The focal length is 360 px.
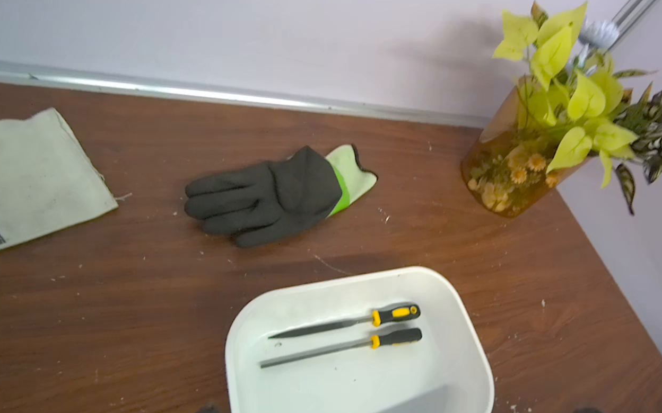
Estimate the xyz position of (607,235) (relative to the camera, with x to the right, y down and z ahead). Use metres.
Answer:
(0.548, 0.054, 0.623)

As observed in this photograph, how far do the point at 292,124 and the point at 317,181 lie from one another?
0.386 feet

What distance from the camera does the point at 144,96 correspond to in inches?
19.57

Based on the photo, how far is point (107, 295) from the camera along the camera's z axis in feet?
1.179

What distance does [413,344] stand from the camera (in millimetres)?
401

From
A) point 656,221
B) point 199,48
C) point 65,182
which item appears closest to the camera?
point 65,182

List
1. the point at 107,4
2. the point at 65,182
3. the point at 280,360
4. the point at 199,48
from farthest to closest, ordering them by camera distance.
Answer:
the point at 199,48, the point at 107,4, the point at 65,182, the point at 280,360

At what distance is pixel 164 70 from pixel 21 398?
1.193 ft

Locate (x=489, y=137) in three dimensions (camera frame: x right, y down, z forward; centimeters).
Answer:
(26.3, -10.5, 55.4)

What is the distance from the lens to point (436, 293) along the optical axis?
0.395 metres

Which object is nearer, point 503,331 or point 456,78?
point 503,331

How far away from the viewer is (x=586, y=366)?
1.517 ft

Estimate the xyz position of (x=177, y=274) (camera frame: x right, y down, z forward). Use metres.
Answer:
(-0.146, 0.063, 0.385)

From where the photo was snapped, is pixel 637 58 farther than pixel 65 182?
Yes

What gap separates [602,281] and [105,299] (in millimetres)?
724

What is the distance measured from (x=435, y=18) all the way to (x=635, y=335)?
0.595m

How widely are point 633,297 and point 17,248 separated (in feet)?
2.865

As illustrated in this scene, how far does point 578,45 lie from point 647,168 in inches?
6.85

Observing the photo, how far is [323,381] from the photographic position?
360mm

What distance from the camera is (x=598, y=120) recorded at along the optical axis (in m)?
0.394

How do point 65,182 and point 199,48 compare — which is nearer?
point 65,182

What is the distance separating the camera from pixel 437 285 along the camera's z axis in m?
0.390

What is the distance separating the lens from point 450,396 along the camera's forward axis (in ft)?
1.227
